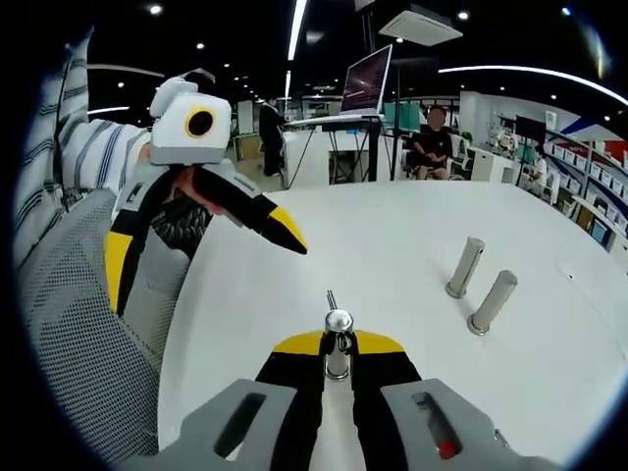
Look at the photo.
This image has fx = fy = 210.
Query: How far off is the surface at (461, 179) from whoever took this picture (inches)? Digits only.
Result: 110.2
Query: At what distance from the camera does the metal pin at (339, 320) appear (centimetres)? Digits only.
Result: 9.8
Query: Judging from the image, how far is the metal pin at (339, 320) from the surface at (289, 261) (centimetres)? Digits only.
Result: 16.0
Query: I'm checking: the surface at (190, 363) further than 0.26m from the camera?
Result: No
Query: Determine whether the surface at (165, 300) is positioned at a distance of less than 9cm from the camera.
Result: No
